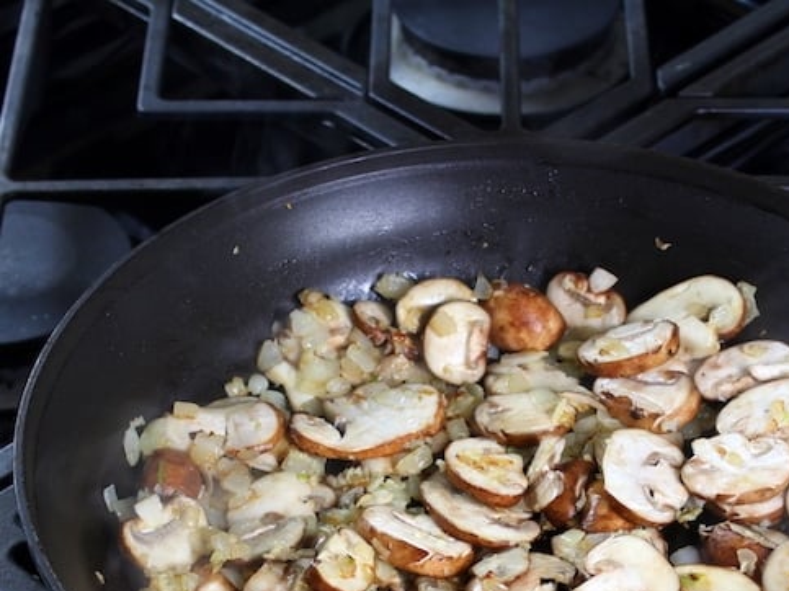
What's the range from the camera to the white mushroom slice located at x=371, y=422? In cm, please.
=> It's about 63.4 centimeters away.
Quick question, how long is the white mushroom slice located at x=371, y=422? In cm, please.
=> I'd guess 4.8 centimeters.
